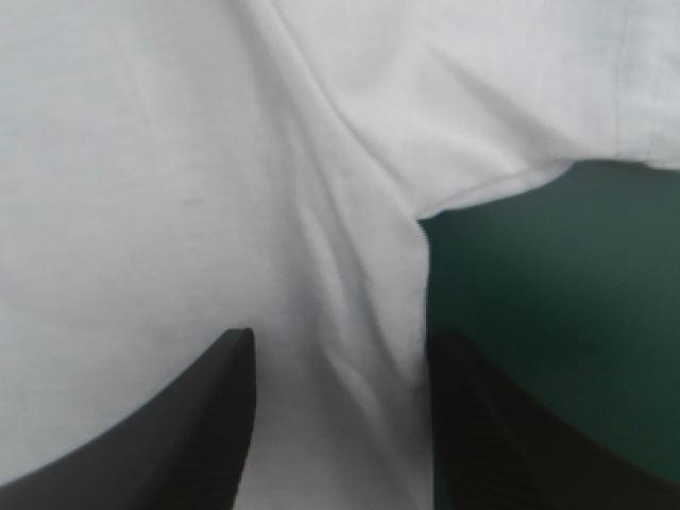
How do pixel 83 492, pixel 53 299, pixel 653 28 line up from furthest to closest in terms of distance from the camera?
pixel 53 299 → pixel 653 28 → pixel 83 492

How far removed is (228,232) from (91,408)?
2.42 inches

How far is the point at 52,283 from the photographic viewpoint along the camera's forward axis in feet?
0.436

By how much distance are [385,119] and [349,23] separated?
0.071ft

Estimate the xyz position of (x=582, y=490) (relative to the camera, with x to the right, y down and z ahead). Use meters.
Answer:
(0.029, 0.031, 0.063)

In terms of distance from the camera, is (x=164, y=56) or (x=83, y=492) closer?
(x=83, y=492)

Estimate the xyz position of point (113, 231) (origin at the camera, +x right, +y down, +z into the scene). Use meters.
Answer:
(-0.055, 0.000, 0.128)

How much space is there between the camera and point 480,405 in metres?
0.089

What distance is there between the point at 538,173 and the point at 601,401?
5.5cm

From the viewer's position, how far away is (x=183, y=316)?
0.130 metres

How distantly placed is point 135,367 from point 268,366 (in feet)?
0.113

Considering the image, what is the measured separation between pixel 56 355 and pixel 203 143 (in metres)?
0.068

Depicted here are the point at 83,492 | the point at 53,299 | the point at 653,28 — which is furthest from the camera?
the point at 53,299

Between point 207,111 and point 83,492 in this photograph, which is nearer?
point 83,492

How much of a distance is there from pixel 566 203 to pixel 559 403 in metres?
0.047

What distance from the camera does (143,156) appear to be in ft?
0.407

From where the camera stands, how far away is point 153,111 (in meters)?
0.122

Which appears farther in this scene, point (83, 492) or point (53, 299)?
point (53, 299)

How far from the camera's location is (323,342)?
12.7cm

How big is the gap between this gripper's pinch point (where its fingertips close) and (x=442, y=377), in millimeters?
23

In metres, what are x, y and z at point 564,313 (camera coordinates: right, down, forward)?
(0.051, 0.019, 0.119)

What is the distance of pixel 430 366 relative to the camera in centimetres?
12.3

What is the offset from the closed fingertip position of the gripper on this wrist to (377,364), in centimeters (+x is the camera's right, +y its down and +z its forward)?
(0.8, 0.0, 0.4)

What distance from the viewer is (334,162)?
11.8 cm

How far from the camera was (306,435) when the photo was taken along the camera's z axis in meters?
0.133

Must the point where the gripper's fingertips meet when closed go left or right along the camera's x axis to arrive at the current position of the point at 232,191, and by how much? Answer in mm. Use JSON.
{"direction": "left", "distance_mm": 26}

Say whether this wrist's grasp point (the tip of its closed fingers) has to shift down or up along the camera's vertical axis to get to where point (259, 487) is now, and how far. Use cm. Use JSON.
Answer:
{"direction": "down", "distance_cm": 3.4}
